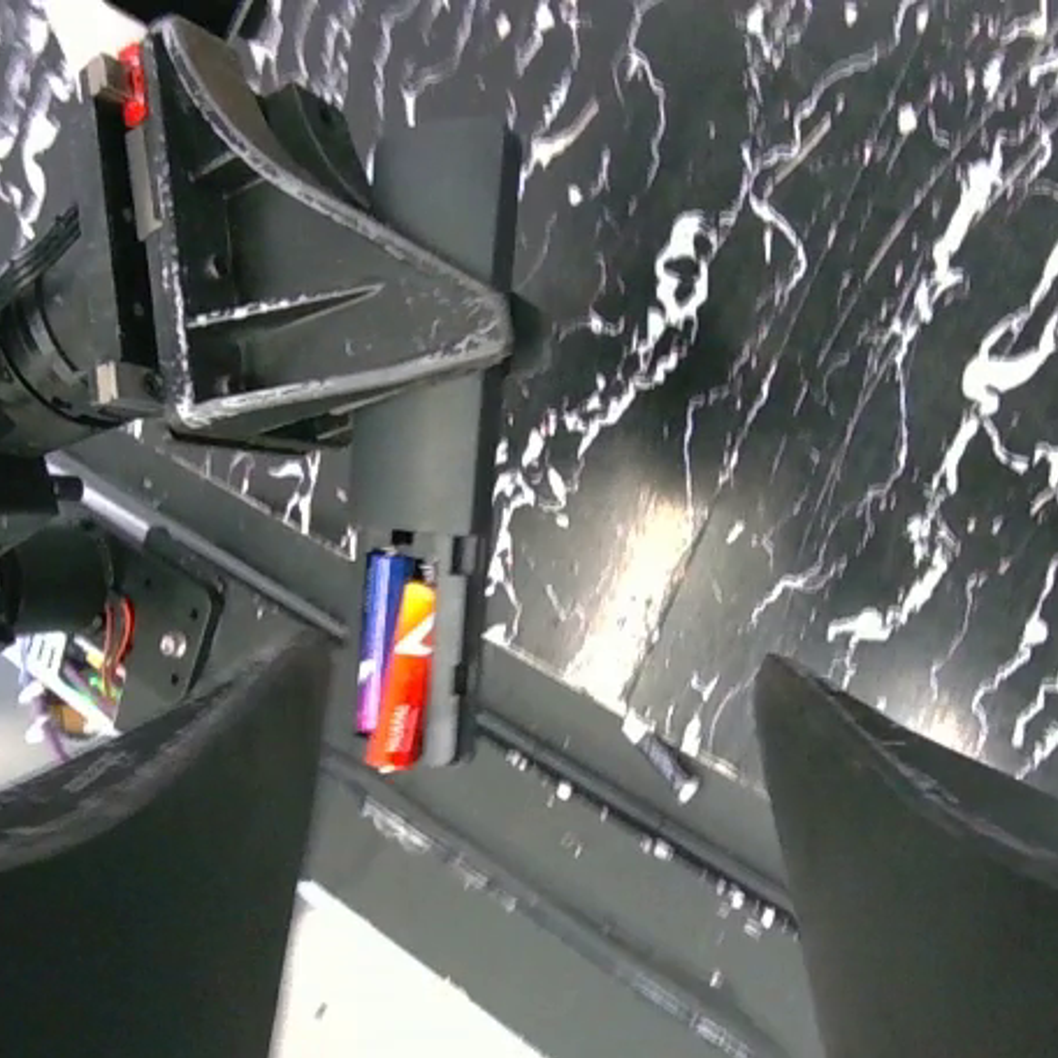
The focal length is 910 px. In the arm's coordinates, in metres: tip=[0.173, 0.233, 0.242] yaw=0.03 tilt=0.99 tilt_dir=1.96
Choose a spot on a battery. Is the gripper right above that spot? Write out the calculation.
Battery: pixel (390, 569)
Where the gripper would land: (833, 629)
Gap right in the picture ≈ -0.063 m
Gap up in the picture ≈ 0.021 m
Picture right, in the arm's axes = (cos(yaw), sin(yaw)) = (cos(0.03), sin(0.03)) = (1.000, 0.030)
Picture up, in the arm's axes = (-sin(yaw), cos(yaw)) = (-0.030, 1.000)
Move = gap right × picture right + gap up × picture up = -0.063 × (1.000, 0.030) + 0.021 × (-0.030, 1.000) = (-0.064, 0.019) m
Target = tip + move = (0.173, 0.233) + (-0.064, 0.019) = (0.109, 0.252) m
Length of the move = √((-0.064)² + 0.019²) = 0.067 m
Lined up (within 0.02 m)? 0.067 ≥ 0.02, so no
